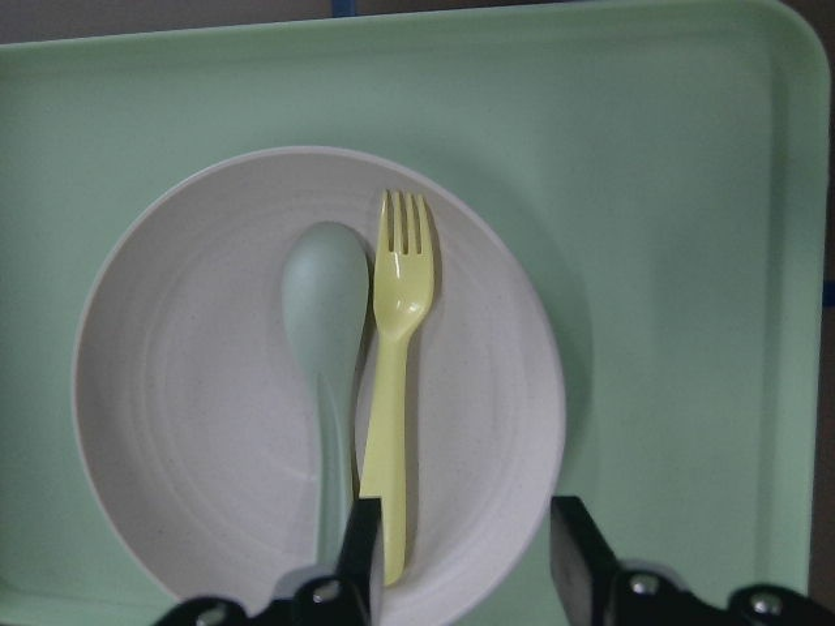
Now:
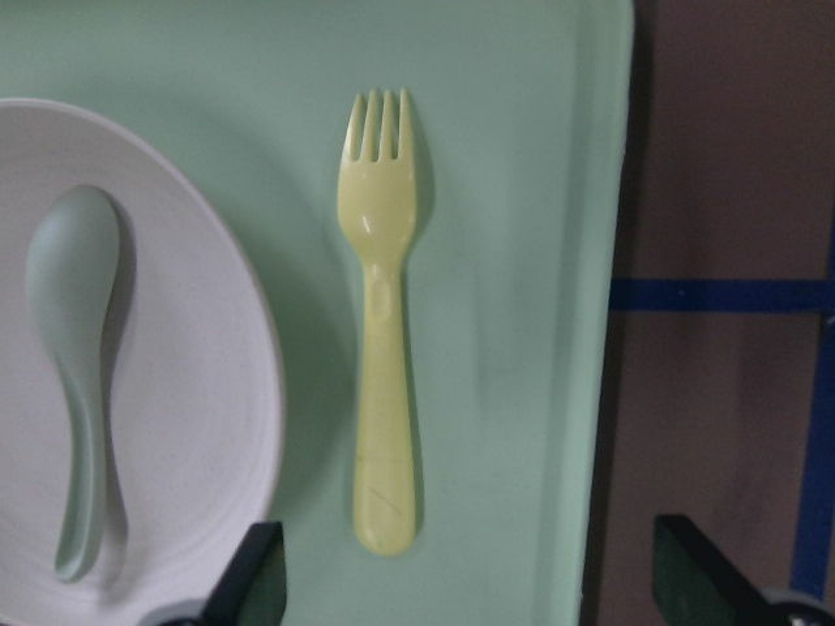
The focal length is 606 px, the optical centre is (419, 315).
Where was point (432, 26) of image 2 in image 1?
[651, 84]
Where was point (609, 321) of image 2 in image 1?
[812, 318]
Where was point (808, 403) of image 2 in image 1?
out of view
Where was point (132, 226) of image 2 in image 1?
[377, 258]
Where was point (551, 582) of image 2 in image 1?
[774, 545]
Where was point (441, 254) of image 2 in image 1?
[664, 270]
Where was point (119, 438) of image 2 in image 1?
[356, 453]
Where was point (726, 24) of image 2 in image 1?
out of view
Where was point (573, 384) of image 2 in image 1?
[784, 372]
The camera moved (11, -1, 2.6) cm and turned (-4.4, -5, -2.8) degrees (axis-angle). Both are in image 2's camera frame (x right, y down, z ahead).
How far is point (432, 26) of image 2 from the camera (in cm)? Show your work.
In image 1: (651, 84)
Lens distortion: small
Without the rotation = (651, 84) rotated by (4.4, 5, 2.8) degrees = (736, 32)
Parallax in x = 736 - 432 = 304 px
Pixels from centre = 736 - 419 = 317 px
Depth = (focal length × move right - pixels from centre × move ahead) / parallax = (606 × 11 - 317 × 2.6) / 304 = (6666 - 824.2) / 304 = 5841.8 / 304 = 19.2 cm
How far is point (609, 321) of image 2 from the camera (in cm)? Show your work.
In image 1: (812, 318)
Lens distortion: small
Without the rotation = (812, 318) rotated by (4.4, 5, 2.8) degrees = (893, 292)
Parallax in x = 893 - 609 = 284 px
Pixels from centre = 893 - 419 = 474 px
Depth = (focal length × move right - pixels from centre × move ahead) / parallax = (606 × 11 - 474 × 2.6) / 284 = (6666 - 1232.4) / 284 = 5433.6 / 284 = 19.1 cm
